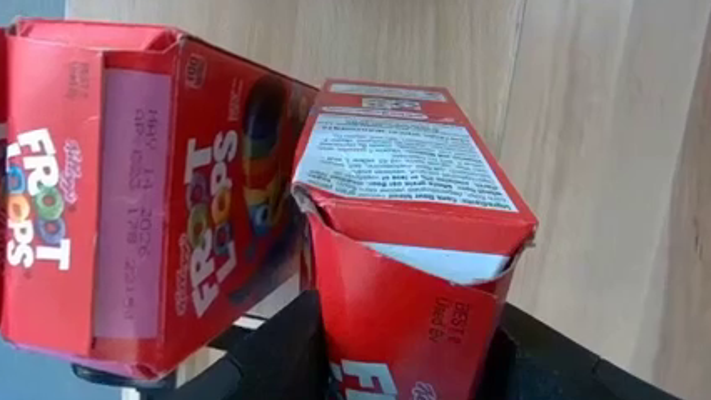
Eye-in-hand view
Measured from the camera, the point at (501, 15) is 20.8 centimetres away.
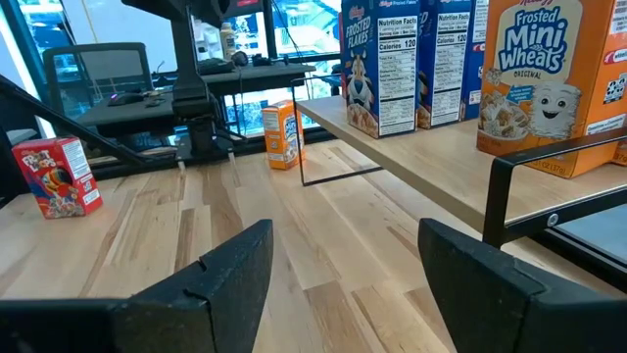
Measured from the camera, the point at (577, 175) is 19.1 centimetres away.
